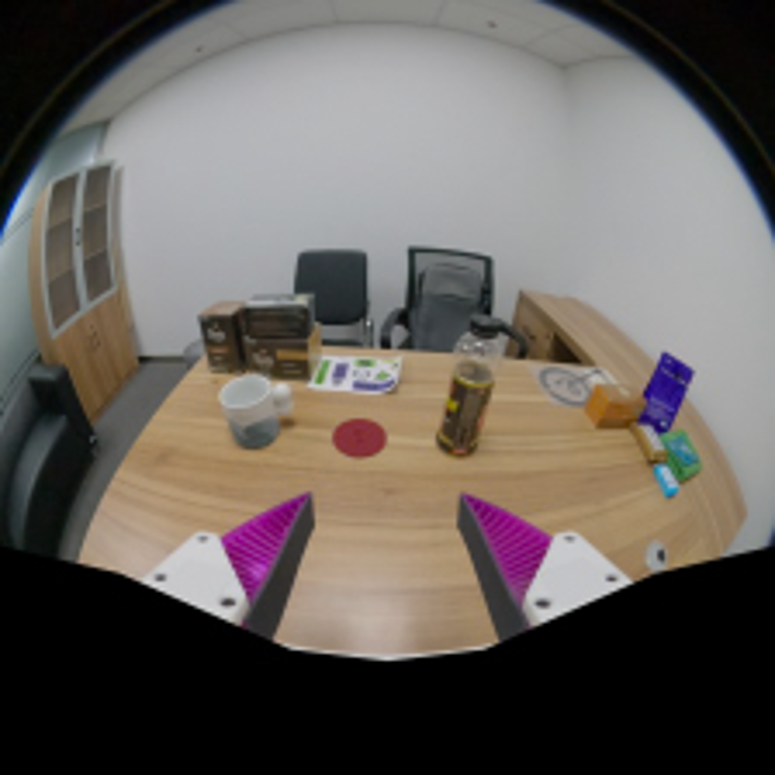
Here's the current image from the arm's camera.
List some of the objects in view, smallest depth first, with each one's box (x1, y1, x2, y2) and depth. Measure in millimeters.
1. glass bottle: [436, 315, 512, 457], 393 mm
2. white mug: [218, 374, 294, 450], 419 mm
3. red round coaster: [332, 419, 388, 457], 504 mm
4. orange box: [585, 384, 647, 429], 512 mm
5. brown box: [197, 301, 246, 374], 560 mm
6. brown box: [242, 325, 322, 381], 597 mm
7. white printed paper: [308, 356, 401, 394], 664 mm
8. white printed paper: [529, 363, 616, 408], 682 mm
9. wooden cabinet: [505, 291, 585, 363], 1174 mm
10. black office chair: [381, 246, 495, 353], 1282 mm
11. black office chair: [294, 249, 374, 346], 1473 mm
12. black office chair: [183, 339, 204, 370], 1760 mm

